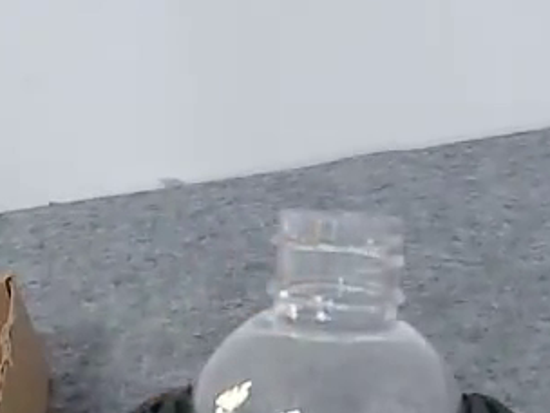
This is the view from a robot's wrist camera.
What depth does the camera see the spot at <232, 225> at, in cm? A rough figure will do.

Approximately 40 centimeters.

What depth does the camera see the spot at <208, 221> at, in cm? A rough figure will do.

Approximately 41 centimeters.

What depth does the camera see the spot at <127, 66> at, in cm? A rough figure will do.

Approximately 46 centimeters.

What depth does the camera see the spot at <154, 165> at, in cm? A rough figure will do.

Approximately 49 centimeters.

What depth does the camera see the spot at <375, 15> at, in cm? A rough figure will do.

Approximately 44 centimeters.

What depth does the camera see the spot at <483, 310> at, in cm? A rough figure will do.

Approximately 32 centimeters.

